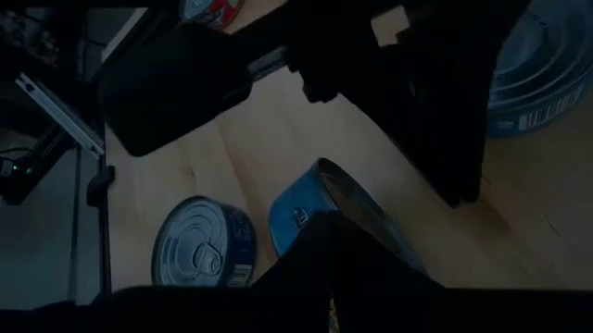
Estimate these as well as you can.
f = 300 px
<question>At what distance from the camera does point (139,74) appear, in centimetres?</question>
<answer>About 8.5 centimetres from the camera.</answer>
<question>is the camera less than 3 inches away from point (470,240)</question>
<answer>no</answer>
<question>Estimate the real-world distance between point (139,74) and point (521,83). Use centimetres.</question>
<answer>That's roughly 16.6 centimetres.</answer>
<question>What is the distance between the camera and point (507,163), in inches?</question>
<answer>6.3 inches or so.</answer>
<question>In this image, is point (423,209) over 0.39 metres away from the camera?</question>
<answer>no</answer>
